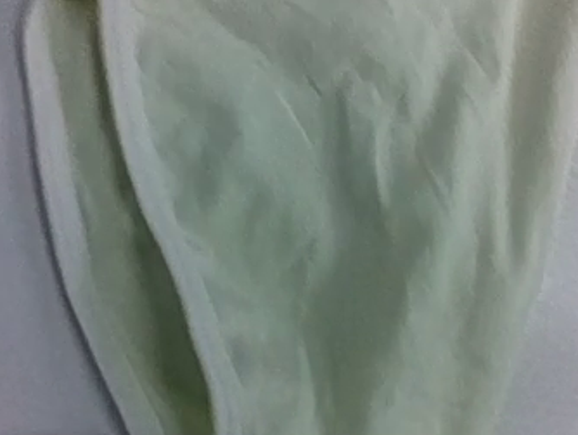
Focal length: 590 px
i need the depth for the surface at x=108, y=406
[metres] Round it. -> about 0.14 m
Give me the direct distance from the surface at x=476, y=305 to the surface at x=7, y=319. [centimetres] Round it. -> about 13 cm
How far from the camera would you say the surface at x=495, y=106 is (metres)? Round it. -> about 0.18 m
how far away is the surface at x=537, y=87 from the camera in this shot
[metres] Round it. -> about 0.18 m
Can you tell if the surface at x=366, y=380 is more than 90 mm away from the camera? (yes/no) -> yes
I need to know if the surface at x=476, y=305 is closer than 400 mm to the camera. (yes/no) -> yes
